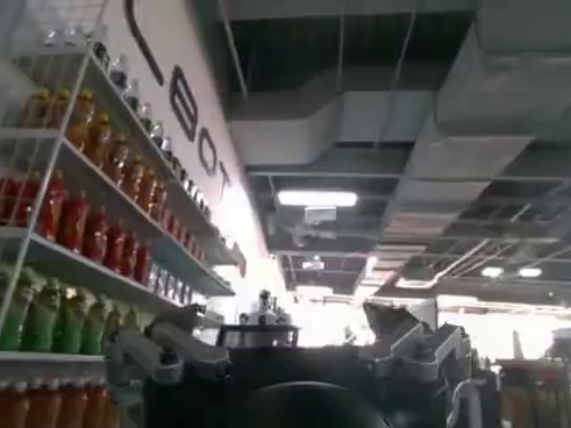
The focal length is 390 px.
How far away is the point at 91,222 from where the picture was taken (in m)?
0.939

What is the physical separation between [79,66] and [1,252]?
17.30 inches

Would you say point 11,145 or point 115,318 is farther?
point 115,318

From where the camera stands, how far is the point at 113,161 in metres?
1.002

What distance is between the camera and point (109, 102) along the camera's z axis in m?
0.975

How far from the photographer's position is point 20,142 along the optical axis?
0.765 meters

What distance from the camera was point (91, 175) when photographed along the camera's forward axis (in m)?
0.874

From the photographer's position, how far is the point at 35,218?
0.692m

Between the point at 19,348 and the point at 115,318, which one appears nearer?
the point at 19,348

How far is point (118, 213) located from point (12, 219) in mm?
358

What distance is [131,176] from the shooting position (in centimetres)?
109.1

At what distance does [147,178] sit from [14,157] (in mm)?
433

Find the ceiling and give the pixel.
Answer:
[412, 128]

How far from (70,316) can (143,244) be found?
0.442 meters

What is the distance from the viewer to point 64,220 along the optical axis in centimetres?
84.1

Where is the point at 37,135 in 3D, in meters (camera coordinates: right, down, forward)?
(-0.501, -0.158, 0.749)

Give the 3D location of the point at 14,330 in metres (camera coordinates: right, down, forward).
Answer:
(-0.505, 0.217, 0.680)
